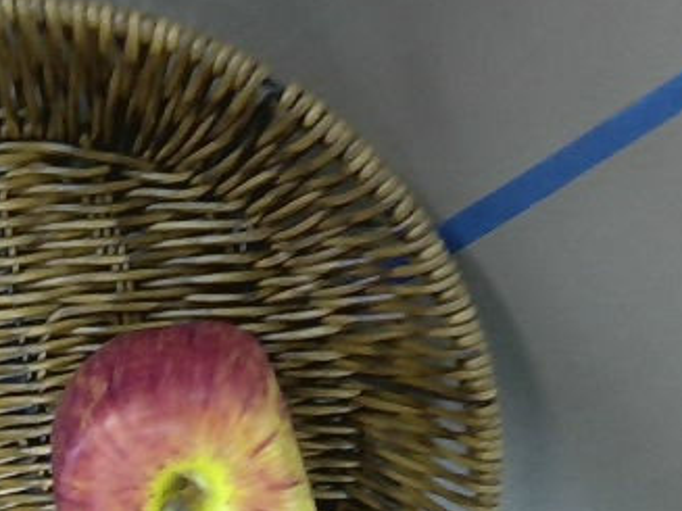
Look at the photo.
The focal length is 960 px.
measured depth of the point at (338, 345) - 269 mm.
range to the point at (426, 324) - 262 mm.
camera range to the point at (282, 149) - 251 mm.
